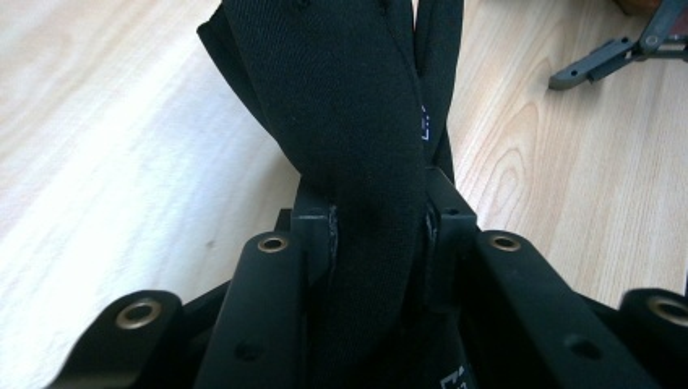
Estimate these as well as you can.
Question: So how far is the point located at x=349, y=104 from the spot at pixel x=536, y=316 (millimeters)?
Answer: Roughly 57 millimetres.

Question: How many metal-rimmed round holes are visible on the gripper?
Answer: Four of them

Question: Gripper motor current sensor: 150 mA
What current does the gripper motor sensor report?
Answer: The gripper motor current sensor reads 150 mA.

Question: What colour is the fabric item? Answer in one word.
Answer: Black

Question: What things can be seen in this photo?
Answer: A dark cloth item with white lettering is held between gripper jaws above a light wood-grain surface, with a dark jointed object at the top right.

